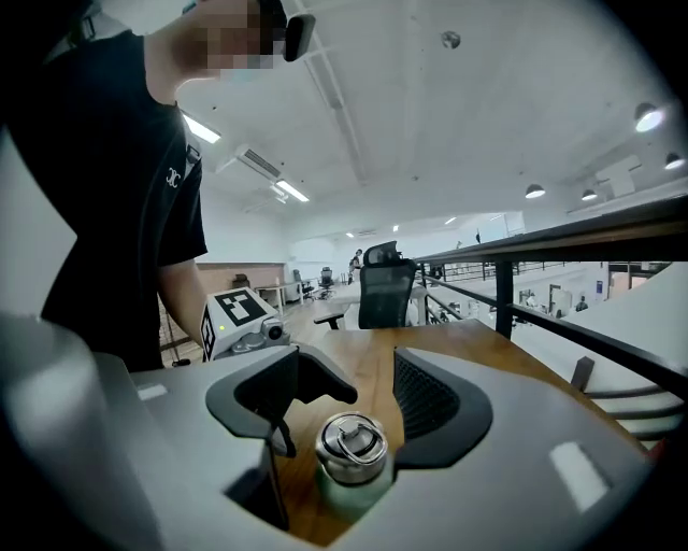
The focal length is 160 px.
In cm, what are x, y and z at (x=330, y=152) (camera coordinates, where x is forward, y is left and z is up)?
(289.7, 30.2, 241.4)

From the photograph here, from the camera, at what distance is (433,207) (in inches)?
157.71

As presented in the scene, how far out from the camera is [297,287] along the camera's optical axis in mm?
5026

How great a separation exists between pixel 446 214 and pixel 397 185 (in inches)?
63.01

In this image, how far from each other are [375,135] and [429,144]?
49.31 inches

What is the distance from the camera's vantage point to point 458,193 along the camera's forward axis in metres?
3.680

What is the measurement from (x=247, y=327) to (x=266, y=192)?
450.3 centimetres

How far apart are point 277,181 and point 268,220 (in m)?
1.956

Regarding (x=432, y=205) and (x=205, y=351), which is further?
(x=432, y=205)

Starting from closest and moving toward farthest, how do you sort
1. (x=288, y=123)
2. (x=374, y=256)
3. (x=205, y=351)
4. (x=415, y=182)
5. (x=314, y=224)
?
(x=205, y=351), (x=374, y=256), (x=288, y=123), (x=415, y=182), (x=314, y=224)

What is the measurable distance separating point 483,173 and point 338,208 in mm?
4327

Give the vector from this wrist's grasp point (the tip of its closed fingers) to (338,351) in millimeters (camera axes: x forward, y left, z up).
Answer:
(374, 16, -204)

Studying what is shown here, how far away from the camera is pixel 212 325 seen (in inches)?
5.38

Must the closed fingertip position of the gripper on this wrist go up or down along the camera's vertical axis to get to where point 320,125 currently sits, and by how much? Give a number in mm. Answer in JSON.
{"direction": "up", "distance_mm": 2486}

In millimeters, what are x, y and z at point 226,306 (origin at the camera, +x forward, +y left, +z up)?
(164, 140, -43)

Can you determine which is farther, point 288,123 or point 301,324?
point 301,324

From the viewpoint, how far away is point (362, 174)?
370.4 centimetres

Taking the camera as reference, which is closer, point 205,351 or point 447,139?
point 205,351

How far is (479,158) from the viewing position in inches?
114.85

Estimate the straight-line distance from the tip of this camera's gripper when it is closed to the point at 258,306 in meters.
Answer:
0.141

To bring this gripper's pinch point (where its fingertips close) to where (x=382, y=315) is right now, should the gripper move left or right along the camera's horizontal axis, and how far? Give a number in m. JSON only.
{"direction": "right", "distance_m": 0.266}

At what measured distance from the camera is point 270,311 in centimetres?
20.3

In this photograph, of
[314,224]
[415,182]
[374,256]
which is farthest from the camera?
[314,224]

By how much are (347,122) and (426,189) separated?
281.9cm

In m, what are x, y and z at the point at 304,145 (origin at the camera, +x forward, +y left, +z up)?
(2.626, 0.779, 2.386)

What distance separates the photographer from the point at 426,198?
3984 mm

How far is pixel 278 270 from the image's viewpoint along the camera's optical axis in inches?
188.42
